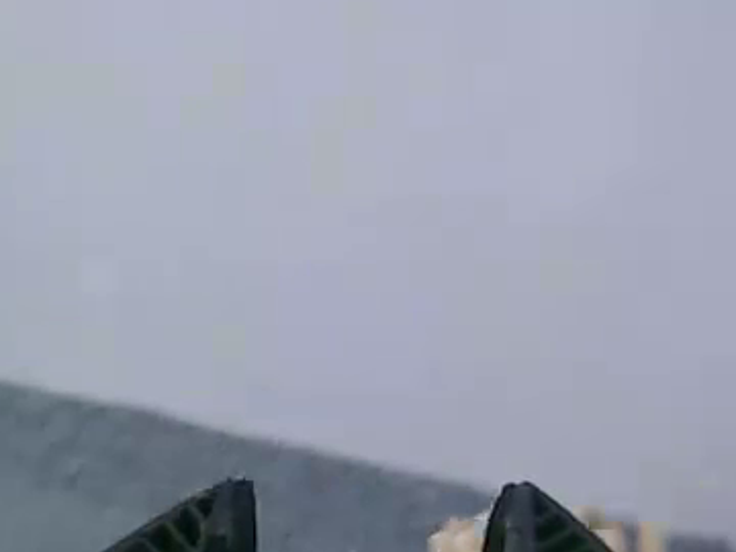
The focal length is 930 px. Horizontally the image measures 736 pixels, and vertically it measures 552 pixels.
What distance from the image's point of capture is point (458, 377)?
46.5 cm

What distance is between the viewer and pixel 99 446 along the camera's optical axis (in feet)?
1.593

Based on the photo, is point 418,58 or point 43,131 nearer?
point 418,58

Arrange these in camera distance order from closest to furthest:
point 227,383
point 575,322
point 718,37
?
point 718,37 < point 575,322 < point 227,383

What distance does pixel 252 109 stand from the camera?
0.425m

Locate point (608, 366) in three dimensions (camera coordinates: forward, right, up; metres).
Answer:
(0.435, 0.110, -0.042)

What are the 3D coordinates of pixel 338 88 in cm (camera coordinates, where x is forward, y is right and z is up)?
(40.7, -1.3, 8.1)

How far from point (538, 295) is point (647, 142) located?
0.279 ft

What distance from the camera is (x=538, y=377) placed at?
450 millimetres

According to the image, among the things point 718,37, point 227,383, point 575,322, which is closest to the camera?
point 718,37

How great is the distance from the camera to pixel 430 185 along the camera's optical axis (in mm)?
417

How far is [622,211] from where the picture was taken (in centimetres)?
39.5

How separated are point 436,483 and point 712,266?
0.163m

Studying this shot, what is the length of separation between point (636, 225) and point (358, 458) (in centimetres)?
18.0

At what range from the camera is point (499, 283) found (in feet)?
1.413

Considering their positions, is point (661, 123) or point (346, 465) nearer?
point (661, 123)

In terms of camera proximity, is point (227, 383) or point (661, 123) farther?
point (227, 383)

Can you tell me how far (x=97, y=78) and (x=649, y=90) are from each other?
249 millimetres

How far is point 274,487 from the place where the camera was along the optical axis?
0.456 m

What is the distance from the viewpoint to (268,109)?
0.423 metres

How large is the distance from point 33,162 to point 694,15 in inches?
12.61

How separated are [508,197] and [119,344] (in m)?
0.246

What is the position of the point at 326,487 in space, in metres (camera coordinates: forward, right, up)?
(0.456, -0.021, -0.105)
